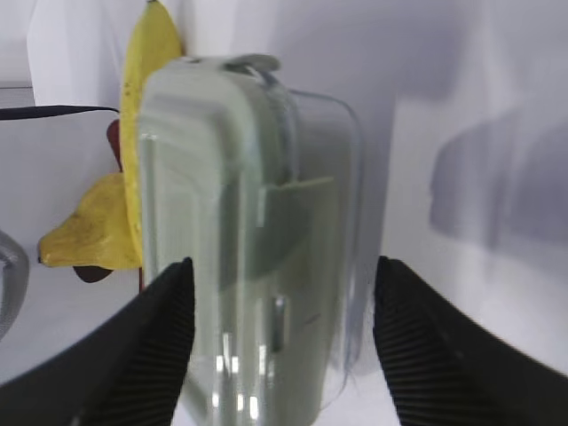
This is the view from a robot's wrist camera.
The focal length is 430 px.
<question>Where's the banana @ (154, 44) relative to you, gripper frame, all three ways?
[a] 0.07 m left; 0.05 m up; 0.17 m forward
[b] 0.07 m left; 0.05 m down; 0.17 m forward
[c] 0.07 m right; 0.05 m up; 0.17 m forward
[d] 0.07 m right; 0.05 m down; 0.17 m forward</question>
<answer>[a] 0.07 m left; 0.05 m up; 0.17 m forward</answer>
